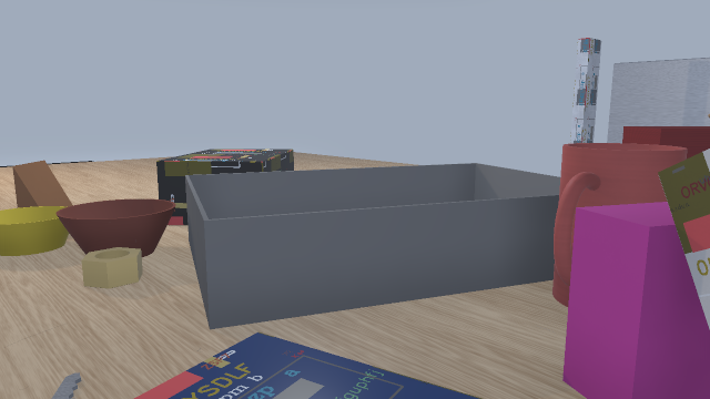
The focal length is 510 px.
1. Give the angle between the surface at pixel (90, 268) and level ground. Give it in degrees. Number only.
90
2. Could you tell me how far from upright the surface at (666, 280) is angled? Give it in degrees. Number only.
0
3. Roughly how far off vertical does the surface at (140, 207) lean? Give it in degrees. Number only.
25
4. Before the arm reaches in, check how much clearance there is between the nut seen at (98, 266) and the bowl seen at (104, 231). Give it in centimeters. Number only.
1.6
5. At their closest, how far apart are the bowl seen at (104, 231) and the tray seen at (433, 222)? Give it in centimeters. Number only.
1.1
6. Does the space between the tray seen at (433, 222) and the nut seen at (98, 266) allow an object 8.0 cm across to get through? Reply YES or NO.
NO
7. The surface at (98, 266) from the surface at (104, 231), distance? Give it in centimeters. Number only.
5.5
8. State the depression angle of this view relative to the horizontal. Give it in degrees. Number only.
10
